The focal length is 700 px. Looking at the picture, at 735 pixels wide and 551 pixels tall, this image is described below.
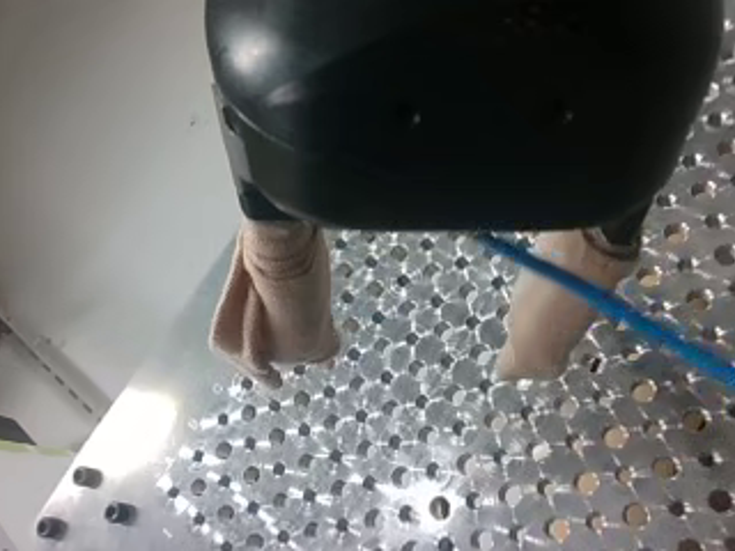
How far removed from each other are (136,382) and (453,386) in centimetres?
17.0

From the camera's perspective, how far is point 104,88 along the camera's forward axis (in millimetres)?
1595

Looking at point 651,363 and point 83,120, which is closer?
point 651,363

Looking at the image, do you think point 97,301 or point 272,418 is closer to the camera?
point 272,418

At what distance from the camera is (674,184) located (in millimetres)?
279

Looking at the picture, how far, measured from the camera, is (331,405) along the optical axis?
0.308 m

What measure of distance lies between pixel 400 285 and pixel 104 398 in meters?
1.114

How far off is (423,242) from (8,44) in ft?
6.126

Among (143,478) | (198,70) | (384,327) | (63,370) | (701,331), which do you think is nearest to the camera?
(701,331)

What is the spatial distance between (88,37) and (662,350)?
1723 millimetres

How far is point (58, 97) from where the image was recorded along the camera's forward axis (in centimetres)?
165.4

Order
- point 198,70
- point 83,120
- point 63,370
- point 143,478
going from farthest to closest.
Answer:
point 83,120
point 198,70
point 63,370
point 143,478

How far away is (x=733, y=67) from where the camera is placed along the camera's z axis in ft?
0.937

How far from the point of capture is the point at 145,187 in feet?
4.696

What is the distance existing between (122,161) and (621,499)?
1.415 meters

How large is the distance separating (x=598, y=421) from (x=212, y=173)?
47.30 inches

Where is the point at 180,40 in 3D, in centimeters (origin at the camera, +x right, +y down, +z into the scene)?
(-40.4, -50.8, 154.1)

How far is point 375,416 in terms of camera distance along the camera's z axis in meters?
0.297

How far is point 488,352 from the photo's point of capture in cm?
28.6

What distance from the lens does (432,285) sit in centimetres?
30.8

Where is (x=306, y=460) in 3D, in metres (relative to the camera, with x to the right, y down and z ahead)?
(-0.027, 0.081, 0.304)

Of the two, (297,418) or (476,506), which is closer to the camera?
(476,506)

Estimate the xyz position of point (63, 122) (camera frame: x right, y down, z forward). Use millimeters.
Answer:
(-687, -345, 1613)
